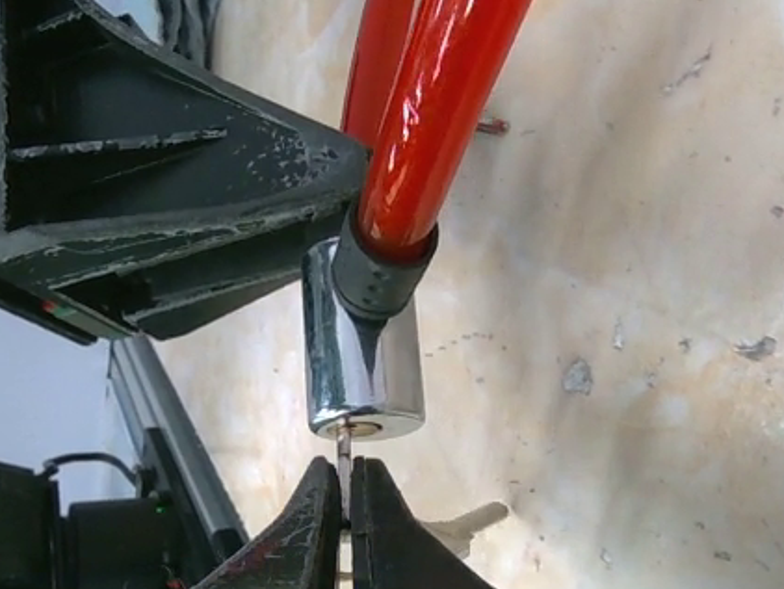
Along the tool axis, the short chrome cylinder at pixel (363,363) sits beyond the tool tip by one centimetre.
